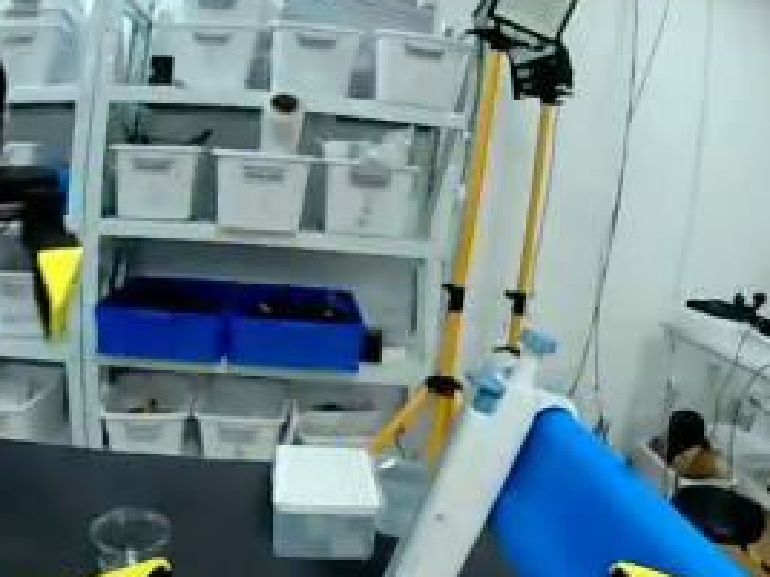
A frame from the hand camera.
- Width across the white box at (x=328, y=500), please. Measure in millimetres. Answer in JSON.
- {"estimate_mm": 109}
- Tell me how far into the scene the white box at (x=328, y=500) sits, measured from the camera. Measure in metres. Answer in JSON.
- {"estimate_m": 0.573}
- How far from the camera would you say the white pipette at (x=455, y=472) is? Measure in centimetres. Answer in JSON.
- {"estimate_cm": 28.6}
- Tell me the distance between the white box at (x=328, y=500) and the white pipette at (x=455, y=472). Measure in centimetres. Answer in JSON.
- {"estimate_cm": 31.4}
